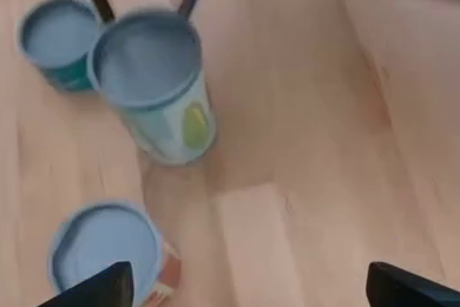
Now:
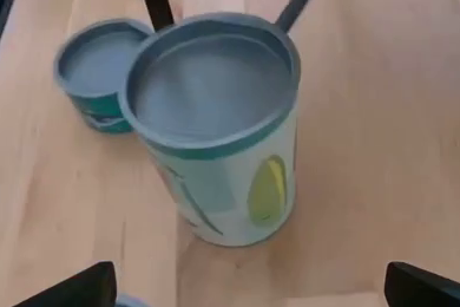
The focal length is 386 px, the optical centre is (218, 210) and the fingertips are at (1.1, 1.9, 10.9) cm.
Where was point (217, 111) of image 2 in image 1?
[153, 79]
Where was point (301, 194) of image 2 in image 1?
[220, 123]
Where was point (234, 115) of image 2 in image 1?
[164, 81]
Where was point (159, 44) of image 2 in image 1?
[109, 34]
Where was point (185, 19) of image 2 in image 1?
[123, 13]
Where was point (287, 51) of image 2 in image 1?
[191, 32]
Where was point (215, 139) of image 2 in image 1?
[155, 98]
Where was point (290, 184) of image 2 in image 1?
[210, 117]
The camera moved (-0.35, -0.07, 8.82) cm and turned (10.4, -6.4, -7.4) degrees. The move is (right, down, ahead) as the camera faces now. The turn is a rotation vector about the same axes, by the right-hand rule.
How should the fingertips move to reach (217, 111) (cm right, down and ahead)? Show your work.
In image 1: (153, 79)
Lens distortion: small
Corrected for the turn = (153, 79) rotated by (-10.4, 6.4, 7.4) degrees = (211, 150)
Parallax in y = 150 - 111 = 39 px
Pixels from centre = 150 - 210 = -60 px
Depth = (focal length × move down - pixels from centre × move ahead) / parallax = (386 × (-0.07) - (-60) × 8.82) / 39 = (-27.02 - (-529.2)) / 39 = 502.18 / 39 = 12.9 cm
Right of the camera = (x - centre x) × depth / focal length = (217 - 218) × 12.9 / 386 = 0.0 cm
Down from the camera = (y - centre y) × depth / focal length = (111 - 210) × 12.9 / 386 = -3.3 cm
From the fingertips = (right, down, depth) - fingertips = (0.0, -3.3, 12.9) - (1.1, 1.9, 10.9) = (-1.1, -5.2, 2.0) cm
Between the fingers? no
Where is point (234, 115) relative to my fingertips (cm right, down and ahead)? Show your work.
In image 1: (164, 81)
Lens distortion: small
Corrected for the turn = (164, 81) rotated by (-10.4, 6.4, 7.4) degrees = (221, 153)
Parallax in y = 153 - 115 = 38 px
Pixels from centre = 153 - 210 = -57 px
Depth = (focal length × move down - pixels from centre × move ahead) / parallax = (386 × (-0.07) - (-57) × 8.82) / 38 = (-27.02 - (-502.74)) / 38 = 475.72 / 38 = 12.5 cm
Right of the camera = (x - centre x) × depth / focal length = (234 - 218) × 12.5 / 386 = 0.5 cm
Down from the camera = (y - centre y) × depth / focal length = (115 - 210) × 12.5 / 386 = -3.1 cm
From the fingertips = (right, down, depth) - fingertips = (0.5, -3.1, 12.5) - (1.1, 1.9, 10.9) = (-0.6, -5.0, 1.6) cm
Between the fingers? no
